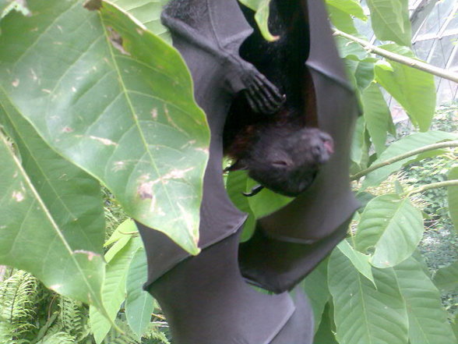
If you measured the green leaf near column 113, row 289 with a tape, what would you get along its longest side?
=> Approx. 13.2 centimetres.
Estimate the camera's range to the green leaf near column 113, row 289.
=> Approx. 102.4 centimetres.
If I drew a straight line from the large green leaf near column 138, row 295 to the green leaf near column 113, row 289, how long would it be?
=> Approx. 3.0 centimetres.
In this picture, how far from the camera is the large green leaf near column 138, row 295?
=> Approx. 102.7 centimetres.
